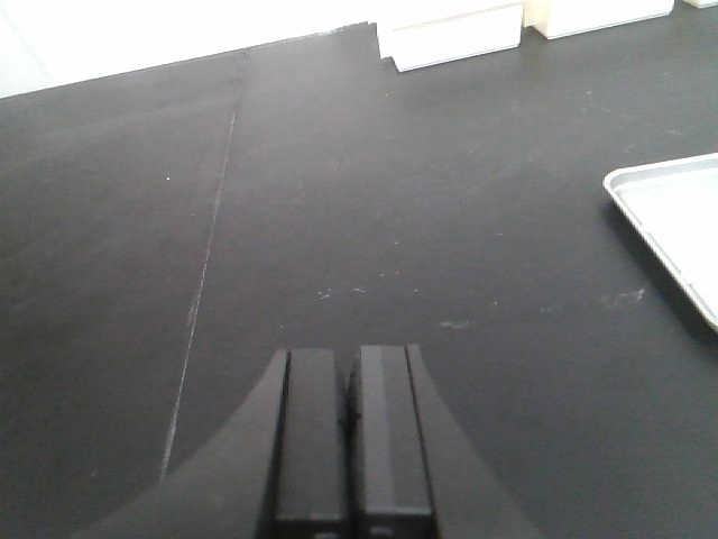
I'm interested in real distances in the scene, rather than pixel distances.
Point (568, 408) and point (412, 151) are 256 mm apart.
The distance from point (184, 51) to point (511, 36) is 437 mm.
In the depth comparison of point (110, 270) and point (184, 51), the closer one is point (110, 270).
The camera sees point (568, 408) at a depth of 247 mm.
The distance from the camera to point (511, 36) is 568 mm.
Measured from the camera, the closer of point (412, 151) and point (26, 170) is point (412, 151).
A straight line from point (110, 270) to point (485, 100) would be 342 mm long.
